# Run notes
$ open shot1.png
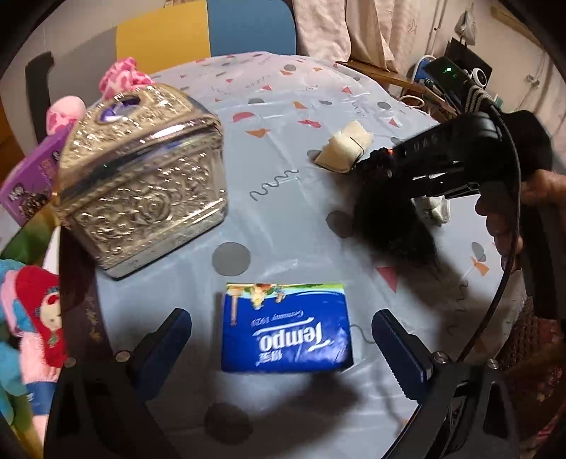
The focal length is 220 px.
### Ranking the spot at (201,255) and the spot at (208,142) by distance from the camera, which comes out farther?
the spot at (201,255)

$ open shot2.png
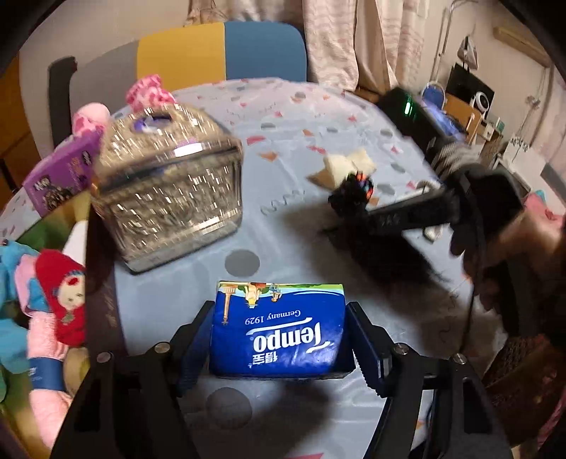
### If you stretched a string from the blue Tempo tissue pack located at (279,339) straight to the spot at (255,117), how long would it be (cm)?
approx. 47.6 cm

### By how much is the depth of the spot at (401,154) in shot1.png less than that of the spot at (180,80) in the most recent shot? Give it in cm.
48.7 cm

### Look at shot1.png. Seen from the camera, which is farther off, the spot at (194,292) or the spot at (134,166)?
the spot at (194,292)

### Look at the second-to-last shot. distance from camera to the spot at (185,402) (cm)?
approx. 10.1 cm

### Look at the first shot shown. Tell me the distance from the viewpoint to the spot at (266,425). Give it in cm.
approx. 9.8 cm

